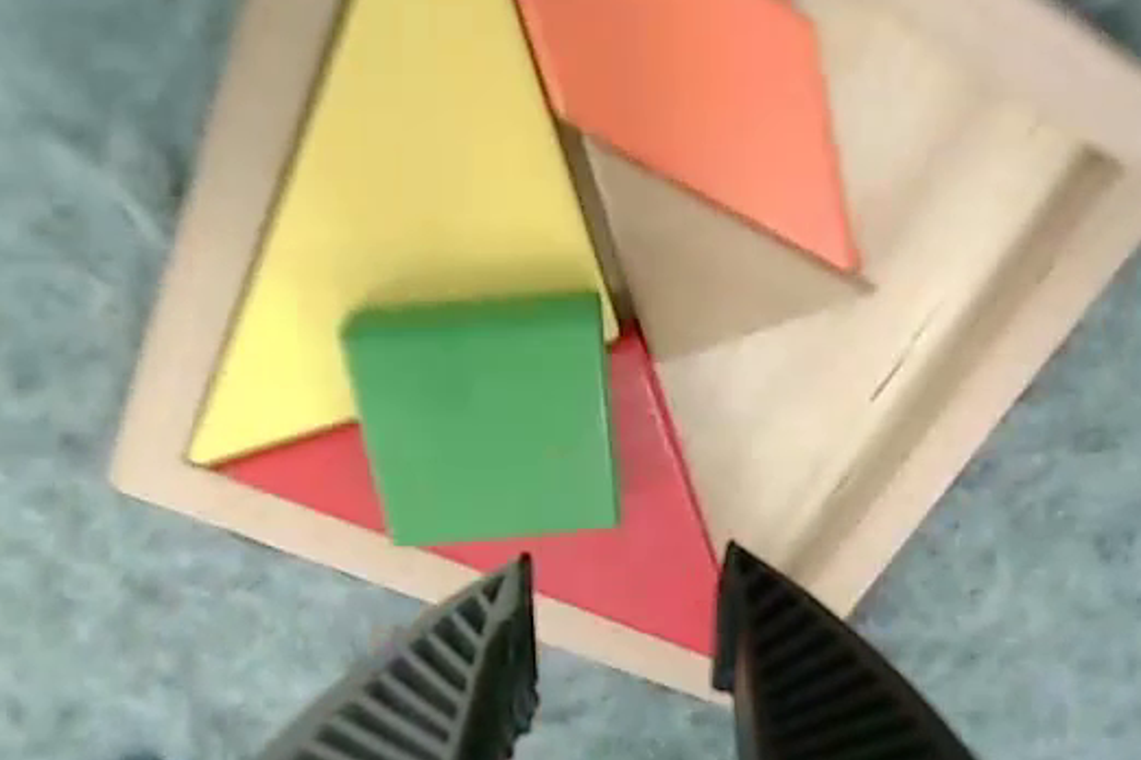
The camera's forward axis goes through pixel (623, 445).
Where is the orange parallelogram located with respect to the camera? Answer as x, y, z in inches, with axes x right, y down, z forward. 0.3, -1.6, 4.5
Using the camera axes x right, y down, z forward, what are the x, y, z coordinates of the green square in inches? -0.8, -0.2, 5.2
